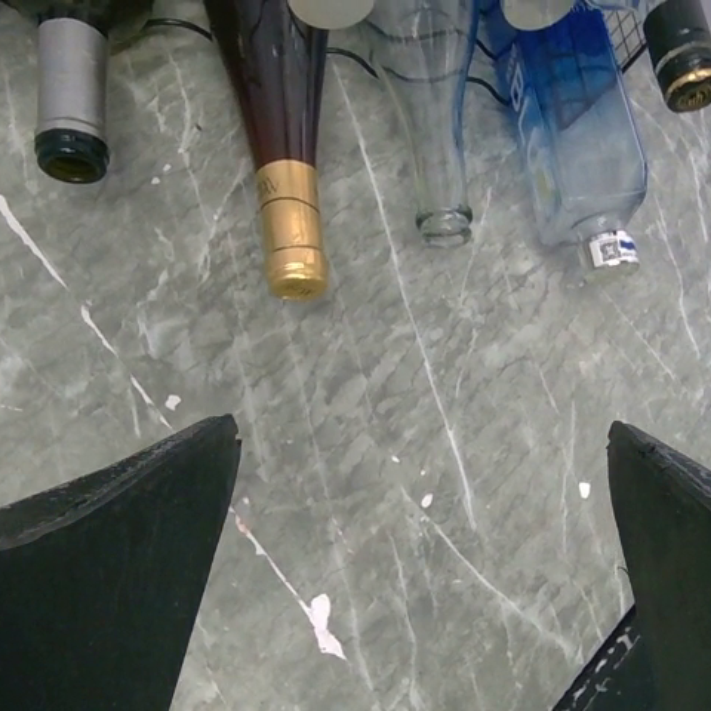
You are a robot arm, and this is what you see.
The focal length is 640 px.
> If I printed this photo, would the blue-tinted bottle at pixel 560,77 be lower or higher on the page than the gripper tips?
higher
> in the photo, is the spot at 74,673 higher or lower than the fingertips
lower
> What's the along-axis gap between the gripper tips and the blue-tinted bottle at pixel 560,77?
305mm
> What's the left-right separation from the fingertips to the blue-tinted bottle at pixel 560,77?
73mm right
